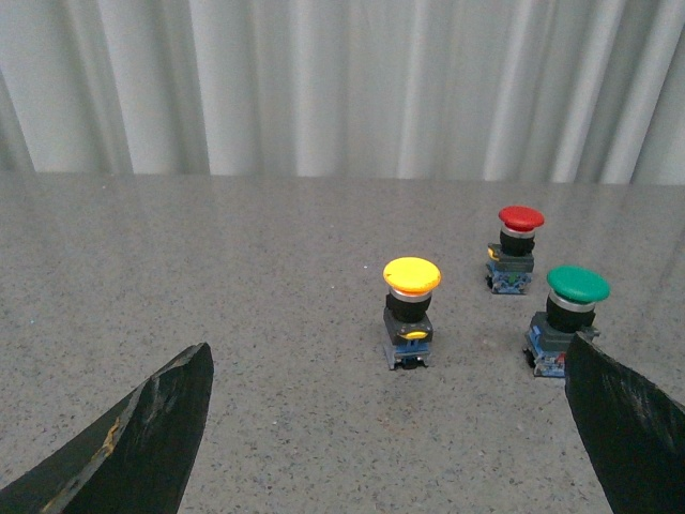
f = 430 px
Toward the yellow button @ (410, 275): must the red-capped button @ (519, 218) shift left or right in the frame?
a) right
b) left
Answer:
b
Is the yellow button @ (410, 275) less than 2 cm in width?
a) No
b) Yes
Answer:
a
